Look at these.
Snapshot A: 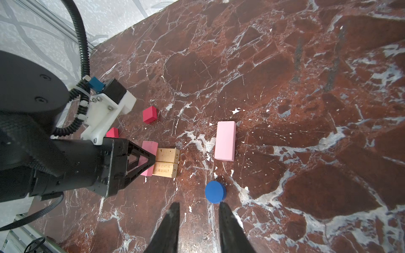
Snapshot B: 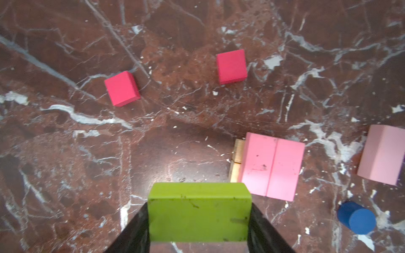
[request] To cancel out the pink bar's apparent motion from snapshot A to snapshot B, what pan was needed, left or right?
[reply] Right
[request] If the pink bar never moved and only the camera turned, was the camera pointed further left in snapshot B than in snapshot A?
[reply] Yes
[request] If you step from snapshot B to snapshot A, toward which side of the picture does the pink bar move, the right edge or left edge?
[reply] Left edge
